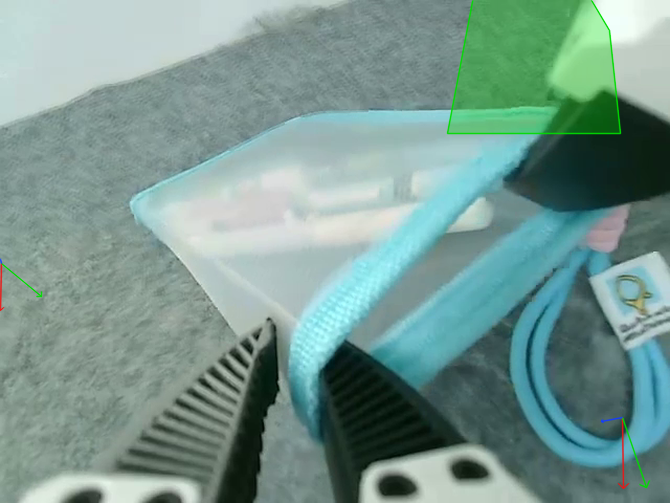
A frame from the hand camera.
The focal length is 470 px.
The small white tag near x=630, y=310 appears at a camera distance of 17.9cm.
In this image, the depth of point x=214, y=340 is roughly 21.2cm.
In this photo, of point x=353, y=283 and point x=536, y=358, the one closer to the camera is point x=353, y=283.
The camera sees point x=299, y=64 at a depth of 32.7cm.
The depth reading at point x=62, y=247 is 27.3cm.
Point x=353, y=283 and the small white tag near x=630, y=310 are 12.7cm apart.
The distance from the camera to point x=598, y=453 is 15.4cm.
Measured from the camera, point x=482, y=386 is 17.5cm away.
